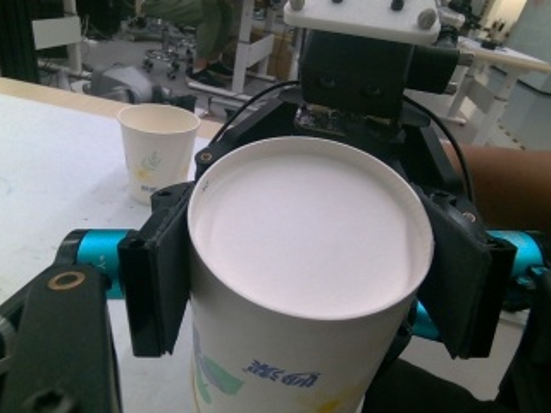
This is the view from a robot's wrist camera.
Query: Along the viewing direction, how far away is the cup at pixel (x=305, y=284) in inches?
Result: Roughly 3.1 in.
Query: I want to know how far point (x=138, y=50) is from the camera. (Unit: inches)
Result: Estimated at 127.4 in.
Query: Between the cup at pixel (x=305, y=284) and point (x=207, y=343), how far is it in inches?
Result: About 1.2 in apart.
Query: What's the distance to point (x=126, y=388) from the camera position in inches?
Result: Maybe 8.2 in.
